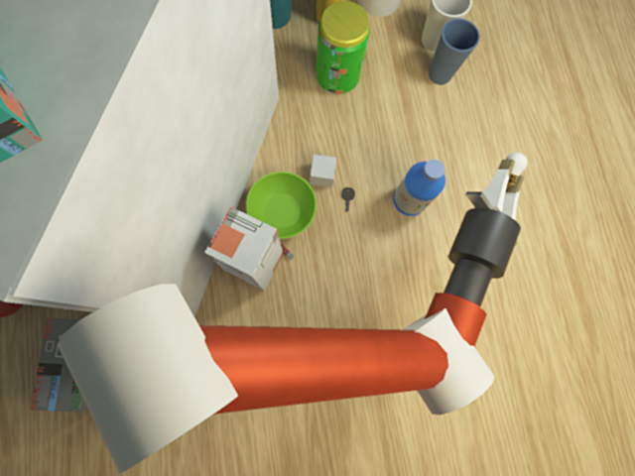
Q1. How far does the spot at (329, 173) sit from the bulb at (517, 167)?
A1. Straight line: 12.0 inches.

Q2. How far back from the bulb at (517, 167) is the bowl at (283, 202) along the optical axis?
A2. 8.3 inches, approximately.

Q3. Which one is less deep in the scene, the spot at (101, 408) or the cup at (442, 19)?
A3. That would be the spot at (101, 408).

